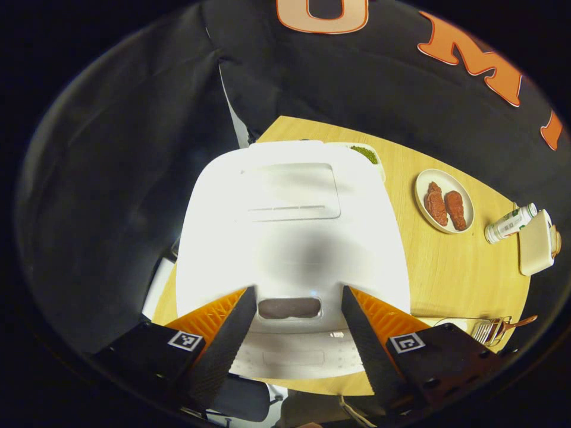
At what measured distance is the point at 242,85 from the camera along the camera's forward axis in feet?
2.080

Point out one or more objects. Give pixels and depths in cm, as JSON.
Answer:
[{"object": "rice cooker", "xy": [291, 232], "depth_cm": 18.5}, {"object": "dark oblong button", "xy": [289, 308], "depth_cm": 15.1}]

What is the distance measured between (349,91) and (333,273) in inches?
24.06

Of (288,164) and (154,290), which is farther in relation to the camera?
(154,290)

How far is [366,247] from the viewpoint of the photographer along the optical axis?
0.550 feet

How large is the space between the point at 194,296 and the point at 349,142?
0.537 m

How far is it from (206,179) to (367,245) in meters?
0.209

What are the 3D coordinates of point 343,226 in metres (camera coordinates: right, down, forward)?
(0.057, 0.014, 0.182)

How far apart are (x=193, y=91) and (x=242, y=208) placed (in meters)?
0.708

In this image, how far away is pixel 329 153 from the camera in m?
0.232

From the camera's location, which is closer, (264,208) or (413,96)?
(264,208)

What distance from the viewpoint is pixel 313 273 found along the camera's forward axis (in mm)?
162

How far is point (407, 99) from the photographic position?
369 millimetres

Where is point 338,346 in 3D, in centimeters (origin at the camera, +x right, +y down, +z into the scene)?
(4.3, 13.3, 12.4)

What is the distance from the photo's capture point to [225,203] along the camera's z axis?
208 mm

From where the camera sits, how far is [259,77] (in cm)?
56.9

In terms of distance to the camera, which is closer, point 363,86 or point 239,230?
point 239,230

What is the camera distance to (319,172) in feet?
0.717
